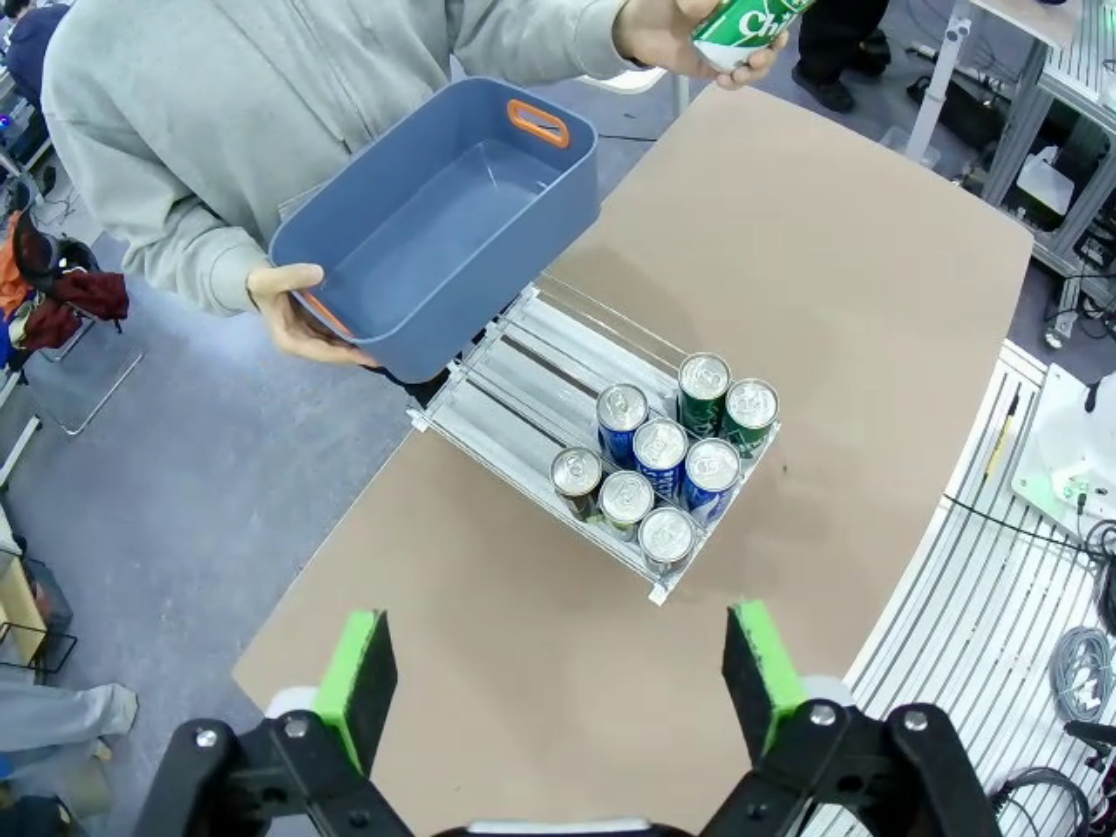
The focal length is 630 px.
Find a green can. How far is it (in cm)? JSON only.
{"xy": [750, 401], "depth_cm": 58.4}
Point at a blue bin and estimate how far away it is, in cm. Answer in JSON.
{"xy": [443, 218], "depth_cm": 63.9}
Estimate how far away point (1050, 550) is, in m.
0.72
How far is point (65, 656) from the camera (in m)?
1.66
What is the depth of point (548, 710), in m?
0.64
